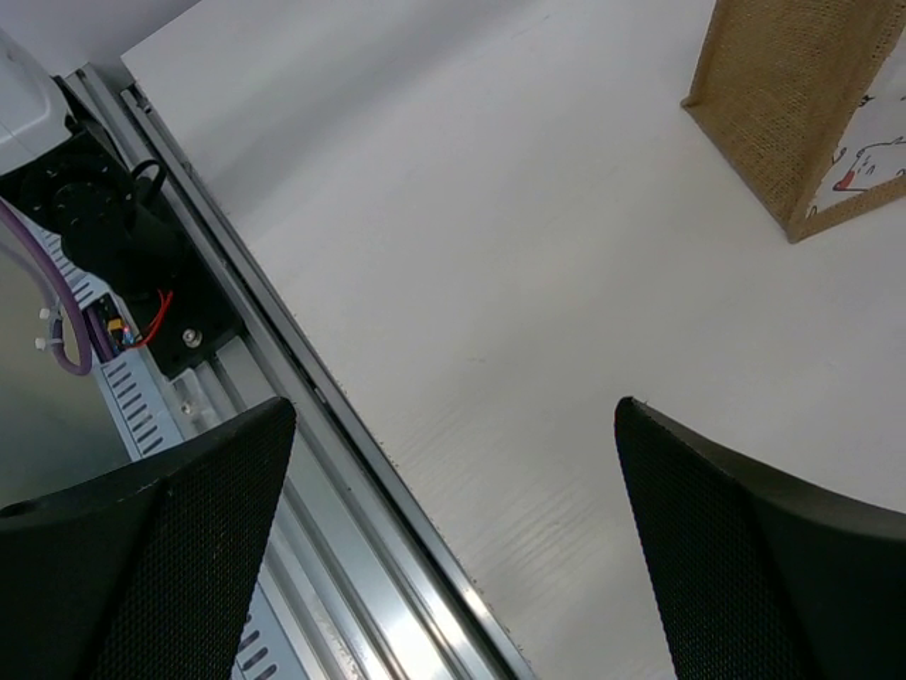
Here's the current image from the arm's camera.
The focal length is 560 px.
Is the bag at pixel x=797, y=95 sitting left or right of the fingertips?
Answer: Right.
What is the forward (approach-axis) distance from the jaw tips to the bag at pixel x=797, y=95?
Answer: 22.7 cm.
